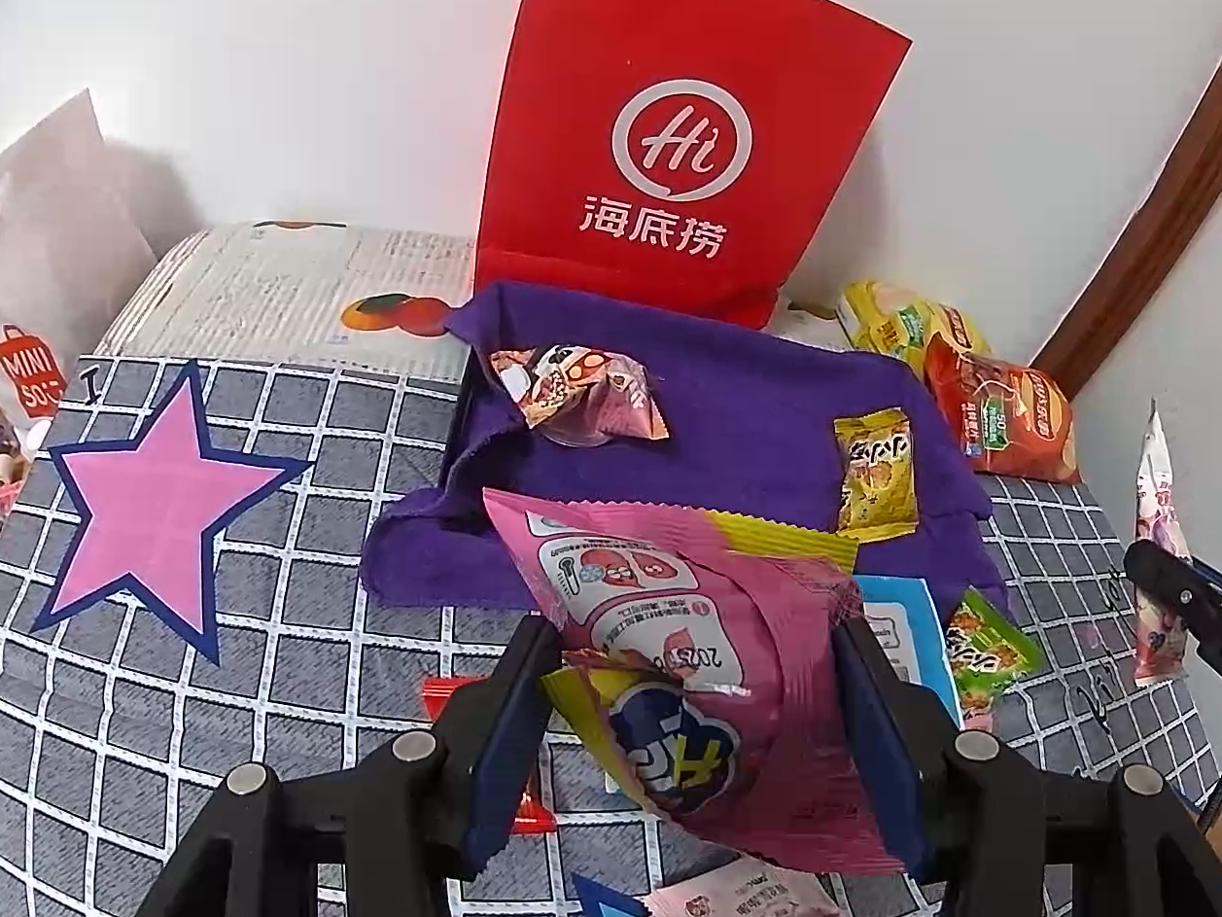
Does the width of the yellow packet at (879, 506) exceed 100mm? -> no
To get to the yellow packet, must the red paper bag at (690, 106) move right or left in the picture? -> right
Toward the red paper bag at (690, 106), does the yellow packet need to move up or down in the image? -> up
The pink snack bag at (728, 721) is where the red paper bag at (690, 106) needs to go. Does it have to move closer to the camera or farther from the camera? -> closer
